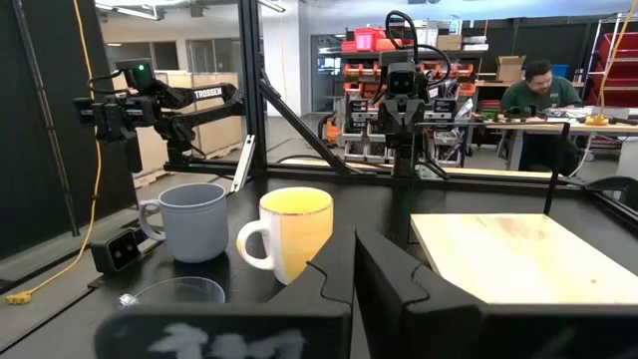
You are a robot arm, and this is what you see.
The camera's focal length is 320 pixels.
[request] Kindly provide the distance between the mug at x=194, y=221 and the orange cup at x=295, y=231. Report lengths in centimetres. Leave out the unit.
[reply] 14.6
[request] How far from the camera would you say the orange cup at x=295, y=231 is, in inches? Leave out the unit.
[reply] 13.7
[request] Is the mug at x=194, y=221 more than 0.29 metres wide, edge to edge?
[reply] no
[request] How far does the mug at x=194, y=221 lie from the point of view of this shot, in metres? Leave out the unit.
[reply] 0.409
